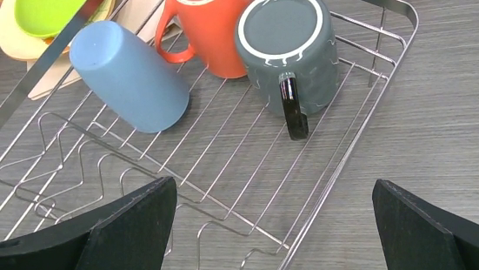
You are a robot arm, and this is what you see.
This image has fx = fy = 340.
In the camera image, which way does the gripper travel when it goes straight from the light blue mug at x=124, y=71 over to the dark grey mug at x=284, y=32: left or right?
right
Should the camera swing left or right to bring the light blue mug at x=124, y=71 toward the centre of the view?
left
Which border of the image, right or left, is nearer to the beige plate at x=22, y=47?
left
